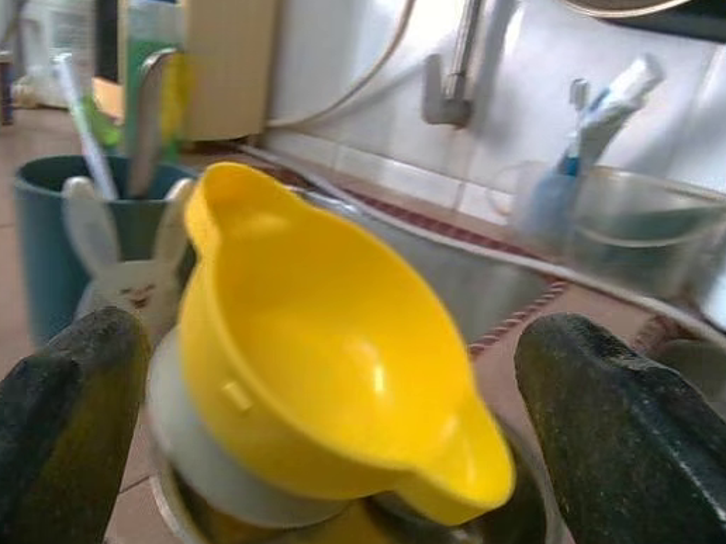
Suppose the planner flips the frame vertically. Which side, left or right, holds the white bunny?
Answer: left
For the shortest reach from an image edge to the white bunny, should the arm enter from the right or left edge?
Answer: left
